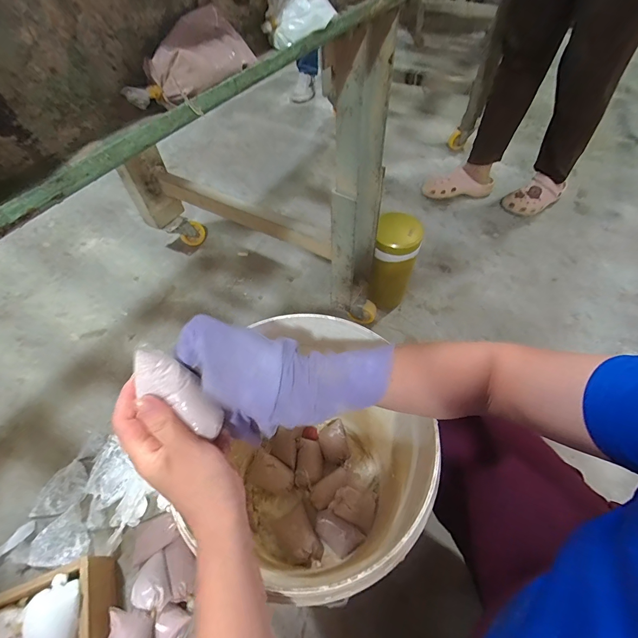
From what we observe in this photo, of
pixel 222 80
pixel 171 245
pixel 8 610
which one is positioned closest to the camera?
pixel 222 80

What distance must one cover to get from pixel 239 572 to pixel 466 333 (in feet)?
2.579

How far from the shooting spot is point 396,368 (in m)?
0.338

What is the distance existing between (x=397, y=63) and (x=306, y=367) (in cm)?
241.9

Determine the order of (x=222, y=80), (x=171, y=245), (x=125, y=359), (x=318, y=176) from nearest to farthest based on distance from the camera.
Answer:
(x=222, y=80) < (x=125, y=359) < (x=171, y=245) < (x=318, y=176)

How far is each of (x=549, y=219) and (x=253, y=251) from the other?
3.184 feet

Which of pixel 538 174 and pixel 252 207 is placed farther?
pixel 538 174

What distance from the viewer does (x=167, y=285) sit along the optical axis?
975mm

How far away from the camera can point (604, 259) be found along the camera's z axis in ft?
3.372

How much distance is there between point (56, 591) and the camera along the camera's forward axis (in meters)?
0.510

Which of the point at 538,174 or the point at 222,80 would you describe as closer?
the point at 222,80

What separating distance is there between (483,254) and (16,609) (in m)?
1.288

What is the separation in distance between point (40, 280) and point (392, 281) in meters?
1.022

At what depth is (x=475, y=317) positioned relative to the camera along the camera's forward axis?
2.964ft

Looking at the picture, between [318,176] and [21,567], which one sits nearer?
[21,567]

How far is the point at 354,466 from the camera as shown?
27.08 inches

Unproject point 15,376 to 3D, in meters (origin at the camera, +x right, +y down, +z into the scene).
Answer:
(-0.732, 0.139, 0.821)

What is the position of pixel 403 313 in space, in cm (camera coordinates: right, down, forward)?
(22.7, -1.5, 91.4)

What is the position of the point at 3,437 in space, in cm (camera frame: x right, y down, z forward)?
(-67.6, 25.5, 73.0)

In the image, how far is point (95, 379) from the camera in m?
0.823

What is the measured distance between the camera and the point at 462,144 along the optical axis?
4.420ft

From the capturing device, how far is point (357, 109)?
1.495 feet

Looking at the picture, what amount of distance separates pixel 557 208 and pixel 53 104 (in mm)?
1373
